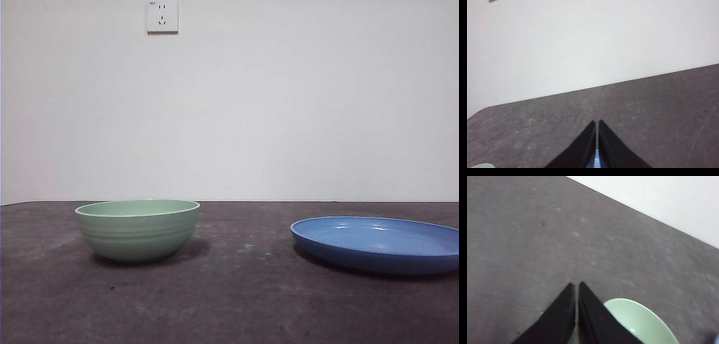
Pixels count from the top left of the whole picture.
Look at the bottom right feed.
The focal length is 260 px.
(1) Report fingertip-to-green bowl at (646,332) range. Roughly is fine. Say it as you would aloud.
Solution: thirty-one centimetres
